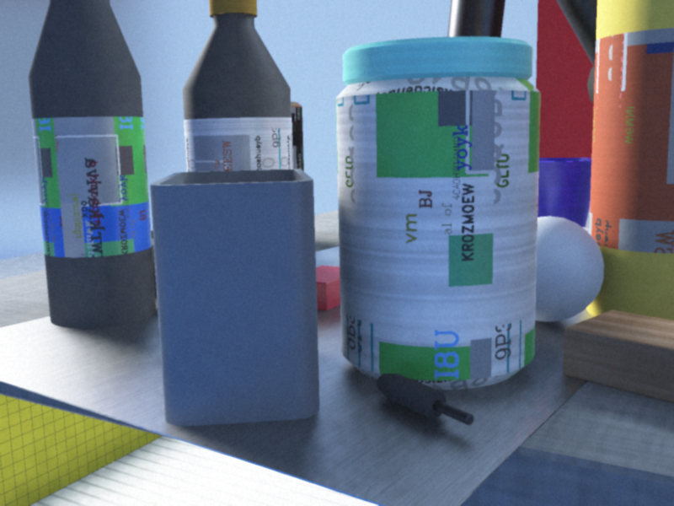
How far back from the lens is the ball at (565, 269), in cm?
About 36.2 cm.
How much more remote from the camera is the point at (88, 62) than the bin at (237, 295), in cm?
by 12.4 cm
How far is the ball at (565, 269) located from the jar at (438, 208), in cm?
About 11.9 cm apart.
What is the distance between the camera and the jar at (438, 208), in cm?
Depth: 27.4 cm.
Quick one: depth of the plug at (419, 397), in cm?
26.2 cm from the camera.
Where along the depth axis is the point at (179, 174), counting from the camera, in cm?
The point at (179, 174) sits about 32.4 cm away.
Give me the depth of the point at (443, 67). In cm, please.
The depth is 26.9 cm.
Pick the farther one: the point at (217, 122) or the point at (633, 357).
The point at (217, 122), I'd say.
